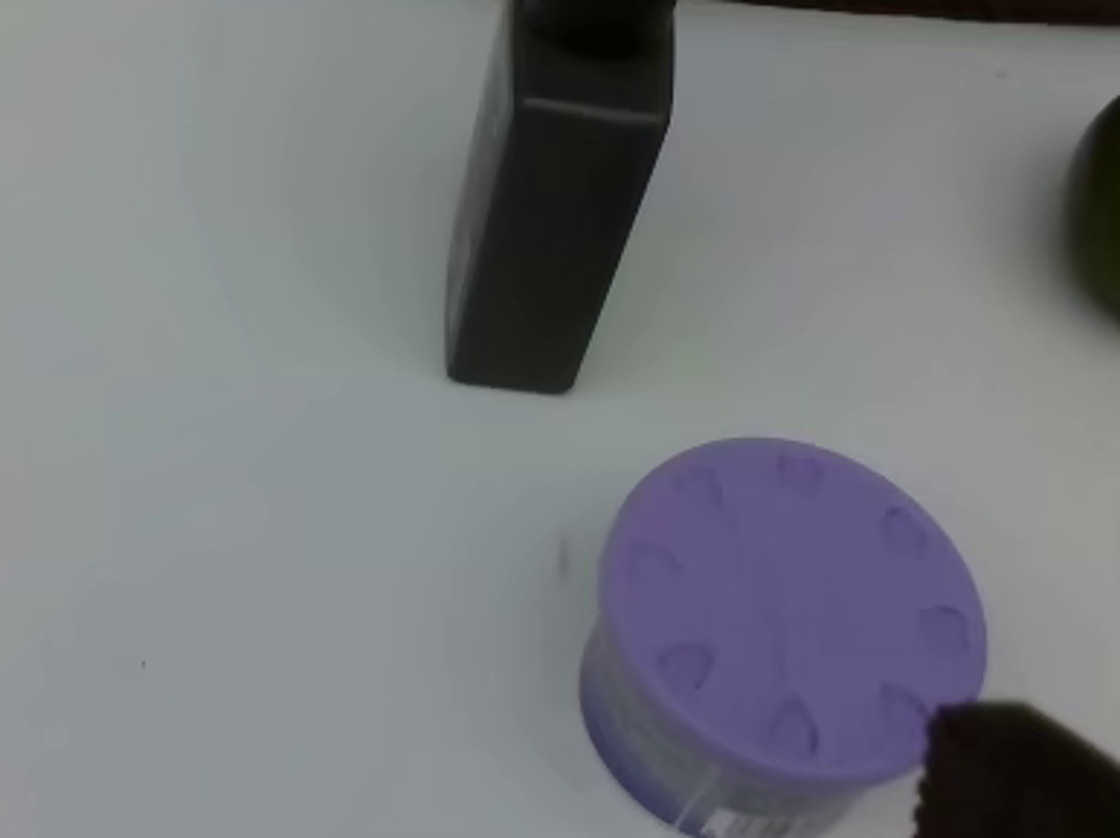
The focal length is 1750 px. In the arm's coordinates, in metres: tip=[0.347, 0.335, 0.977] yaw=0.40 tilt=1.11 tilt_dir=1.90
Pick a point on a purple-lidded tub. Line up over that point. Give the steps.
Purple-lidded tub: at (790, 613)
Going straight down, the gripper lands: below the image
Error right in the image ≈ 0.115 m
Error up in the image ≈ 0.126 m
Image right, in the arm's axes = (cos(yaw), sin(yaw)) = (cos(0.40), sin(0.40)) = (0.921, 0.389)
Image up, in the arm's axes = (-sin(yaw), cos(yaw)) = (-0.389, 0.921)
Move = error right × image right + error up × image up = 0.115 × (0.921, 0.389) + 0.126 × (-0.389, 0.921) = (0.057, 0.161) m
Goal = tip + move = (0.347, 0.335) + (0.057, 0.161) = (0.404, 0.496) m
Distance to move = √(0.057² + 0.161²) = 0.171 m
Lined up already (within 0.02 m)? 0.171 ≥ 0.02, so no
